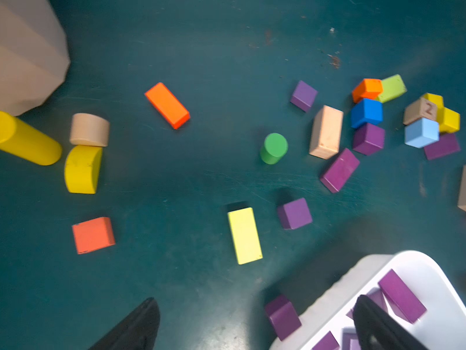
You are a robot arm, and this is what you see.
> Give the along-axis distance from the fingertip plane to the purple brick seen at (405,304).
10.3 cm
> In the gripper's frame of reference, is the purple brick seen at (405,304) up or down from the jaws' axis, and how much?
Down by 15.4 cm
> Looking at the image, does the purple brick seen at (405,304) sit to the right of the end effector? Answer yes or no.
Yes
